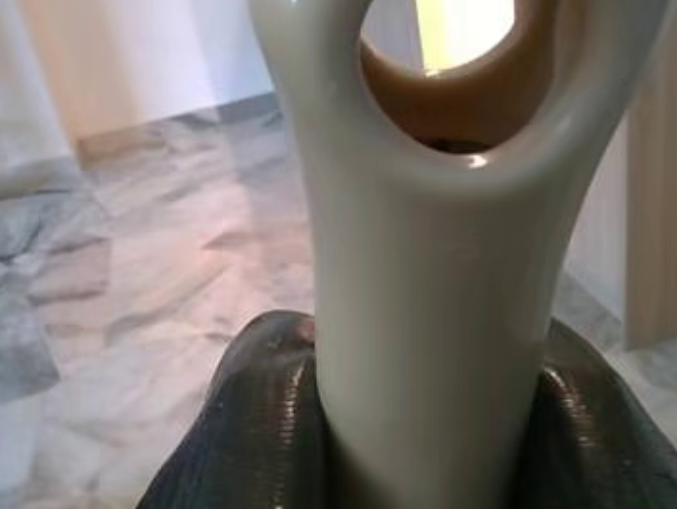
[request] depth from camera for pixel (305, 379)
(A) 4.0 inches (B) 2.8 inches
[reply] (B)
[request] Give me the direct distance from pixel (365, 352) to pixel (361, 290).
[reply] 0.2 inches
[request] how far away is pixel (365, 352) from the camera in this shot
(A) 12.0 inches (B) 2.5 inches (C) 5.5 inches (D) 26.4 inches
[reply] (B)
